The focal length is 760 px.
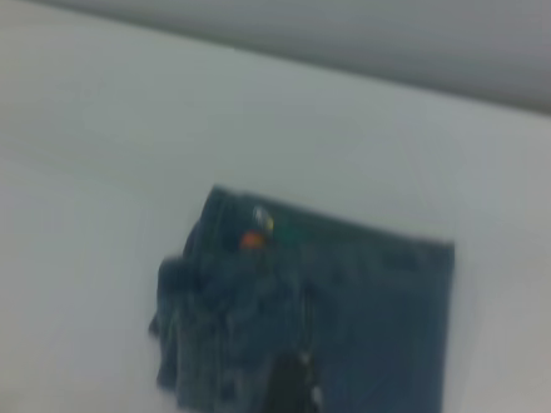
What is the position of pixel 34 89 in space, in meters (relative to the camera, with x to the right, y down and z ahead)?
(-0.299, -0.146, 0.930)

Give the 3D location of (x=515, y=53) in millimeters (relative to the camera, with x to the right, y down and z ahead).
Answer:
(251, -162, 822)

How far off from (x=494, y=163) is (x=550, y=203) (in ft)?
0.22

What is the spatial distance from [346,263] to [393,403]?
0.13 metres

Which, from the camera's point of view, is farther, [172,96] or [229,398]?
[172,96]

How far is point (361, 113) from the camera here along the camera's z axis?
2.685 feet

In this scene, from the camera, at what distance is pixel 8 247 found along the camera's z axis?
804 mm

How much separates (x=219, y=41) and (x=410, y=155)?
33.3 centimetres

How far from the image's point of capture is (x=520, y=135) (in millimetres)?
765

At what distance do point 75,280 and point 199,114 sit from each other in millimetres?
235

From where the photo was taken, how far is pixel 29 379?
2.341 ft

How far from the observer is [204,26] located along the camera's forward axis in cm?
96.4

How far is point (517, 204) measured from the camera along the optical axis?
28.44 inches

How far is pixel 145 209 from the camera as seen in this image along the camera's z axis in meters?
0.80

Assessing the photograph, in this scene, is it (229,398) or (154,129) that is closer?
(229,398)

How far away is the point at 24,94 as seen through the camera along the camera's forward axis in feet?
3.05

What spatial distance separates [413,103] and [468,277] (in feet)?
0.70

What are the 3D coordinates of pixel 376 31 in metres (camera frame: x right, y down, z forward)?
(0.113, -0.197, 0.866)

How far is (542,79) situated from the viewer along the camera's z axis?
839mm

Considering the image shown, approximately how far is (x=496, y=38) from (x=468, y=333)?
0.33 m
